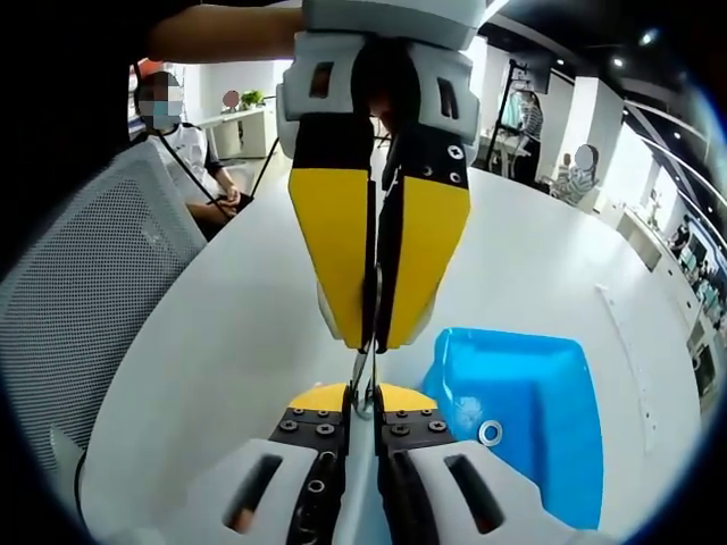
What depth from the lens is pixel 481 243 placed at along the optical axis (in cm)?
29.2

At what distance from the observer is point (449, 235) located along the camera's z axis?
0.061 m

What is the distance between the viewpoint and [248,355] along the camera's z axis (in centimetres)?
15.5

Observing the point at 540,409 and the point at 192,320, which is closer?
the point at 540,409

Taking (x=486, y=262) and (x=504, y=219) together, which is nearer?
(x=486, y=262)

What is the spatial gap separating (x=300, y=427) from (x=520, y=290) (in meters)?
0.262

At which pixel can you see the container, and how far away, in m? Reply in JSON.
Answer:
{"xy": [534, 376], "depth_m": 0.143}

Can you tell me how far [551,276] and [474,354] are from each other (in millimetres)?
235

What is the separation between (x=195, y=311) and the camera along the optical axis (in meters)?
0.175

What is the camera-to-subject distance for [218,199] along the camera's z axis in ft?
2.216

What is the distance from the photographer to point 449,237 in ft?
0.199

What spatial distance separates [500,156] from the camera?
1.746 meters

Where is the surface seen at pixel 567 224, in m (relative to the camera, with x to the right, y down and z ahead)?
(0.498, -0.132, 0.423)

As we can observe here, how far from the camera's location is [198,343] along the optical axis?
15.4cm

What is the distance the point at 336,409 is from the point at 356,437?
0.062 meters

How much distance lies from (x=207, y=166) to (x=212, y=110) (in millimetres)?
3392

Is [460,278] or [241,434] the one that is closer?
[241,434]

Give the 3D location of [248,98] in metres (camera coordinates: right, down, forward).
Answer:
(-1.667, -2.571, 2.411)
